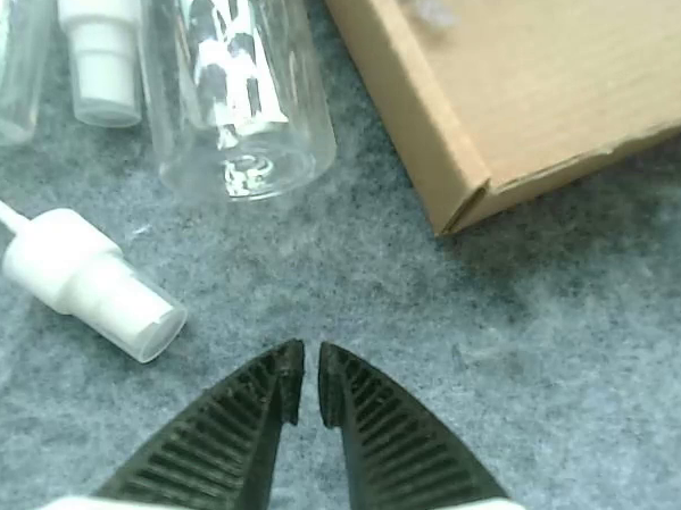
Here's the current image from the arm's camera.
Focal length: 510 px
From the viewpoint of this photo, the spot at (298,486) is 134 mm away.
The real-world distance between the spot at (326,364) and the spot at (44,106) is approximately 112 mm.
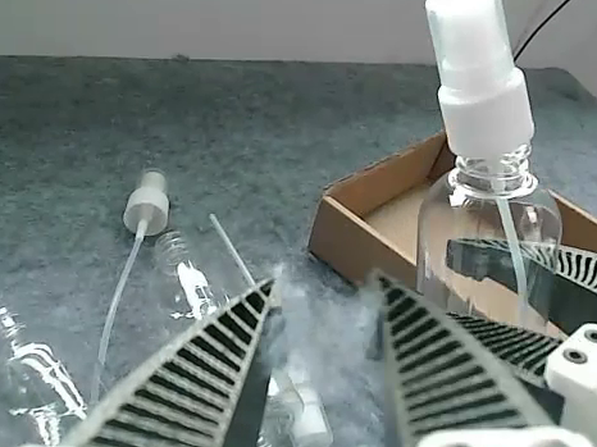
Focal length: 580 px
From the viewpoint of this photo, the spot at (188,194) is 365 mm away.
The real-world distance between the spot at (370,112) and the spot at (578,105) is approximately 272 mm.
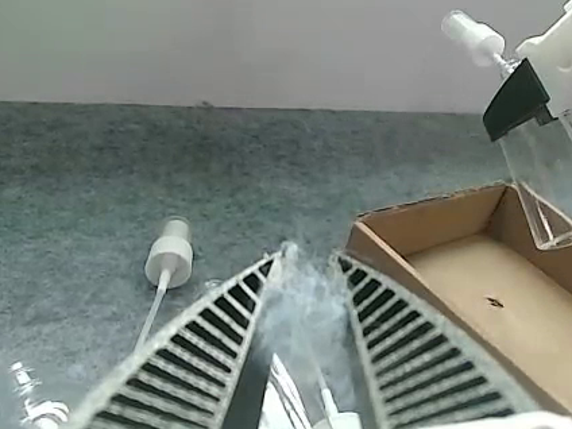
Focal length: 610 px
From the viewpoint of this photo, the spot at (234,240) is 369 mm away.
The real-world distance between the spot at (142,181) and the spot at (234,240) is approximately 78 mm.
